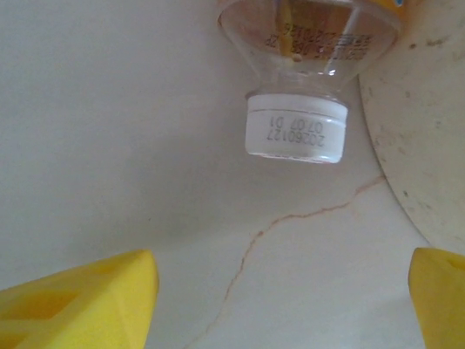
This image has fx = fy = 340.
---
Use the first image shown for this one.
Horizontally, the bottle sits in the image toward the right.
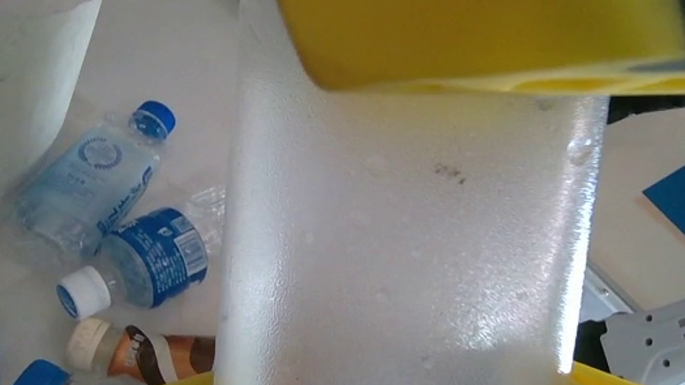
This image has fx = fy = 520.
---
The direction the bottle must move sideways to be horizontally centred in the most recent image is right.
